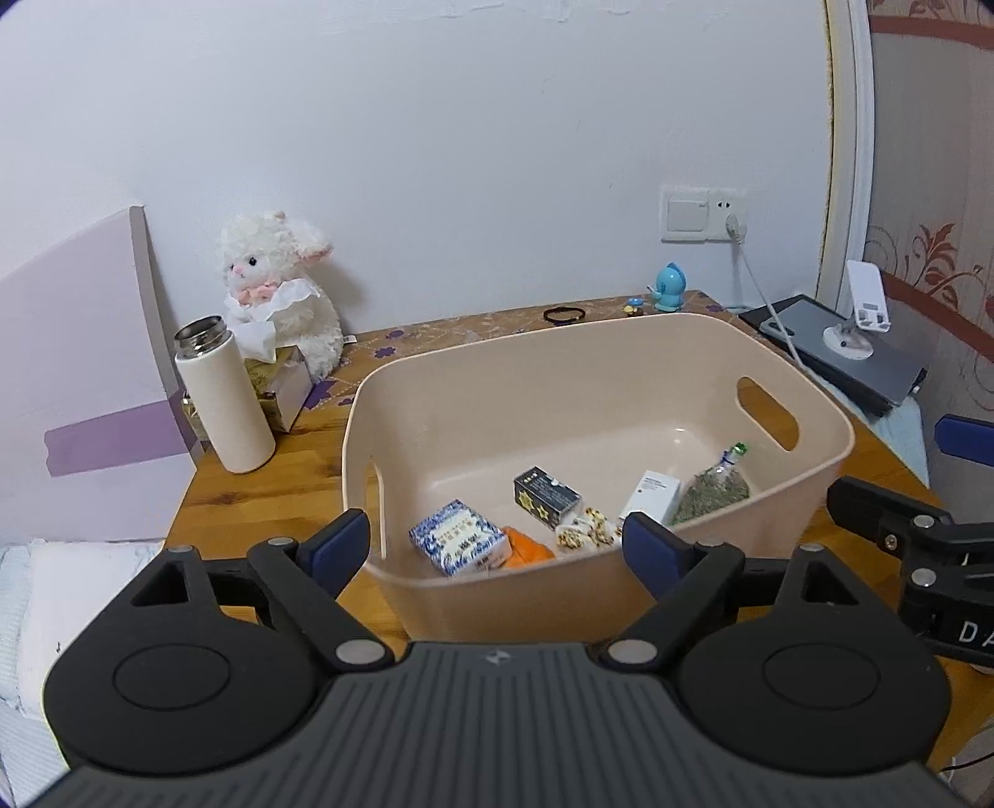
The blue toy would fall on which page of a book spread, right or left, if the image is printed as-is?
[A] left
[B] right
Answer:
[B] right
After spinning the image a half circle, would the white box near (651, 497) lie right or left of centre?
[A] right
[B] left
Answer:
[B] left
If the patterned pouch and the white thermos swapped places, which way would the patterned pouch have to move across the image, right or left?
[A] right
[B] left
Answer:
[B] left
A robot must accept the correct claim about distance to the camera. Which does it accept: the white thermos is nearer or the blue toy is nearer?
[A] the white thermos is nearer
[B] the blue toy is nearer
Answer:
[A] the white thermos is nearer
